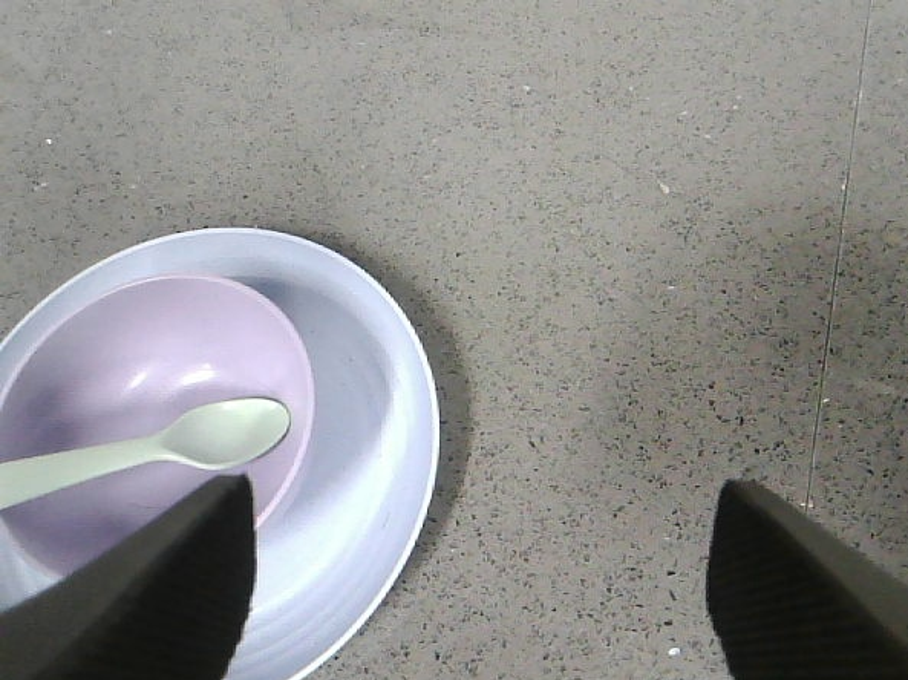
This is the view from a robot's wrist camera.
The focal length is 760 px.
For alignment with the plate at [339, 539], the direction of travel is left.
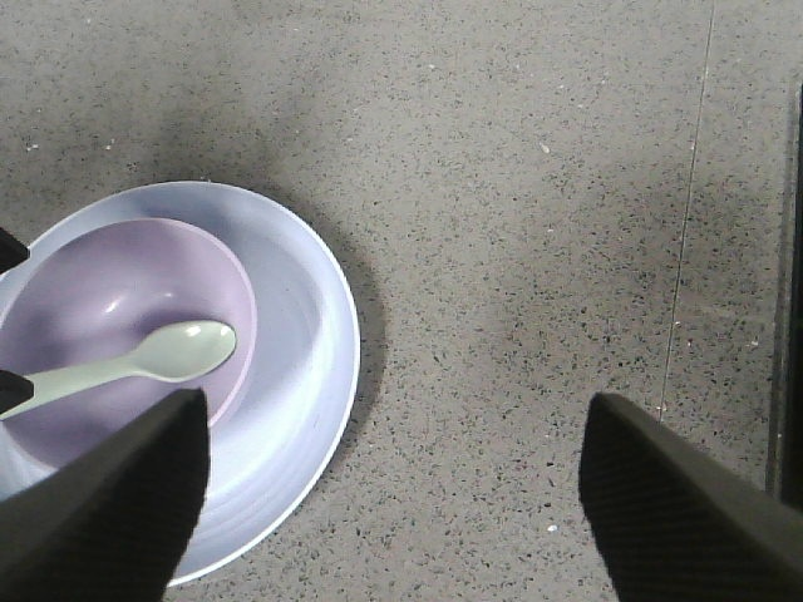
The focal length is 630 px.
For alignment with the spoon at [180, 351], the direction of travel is left.
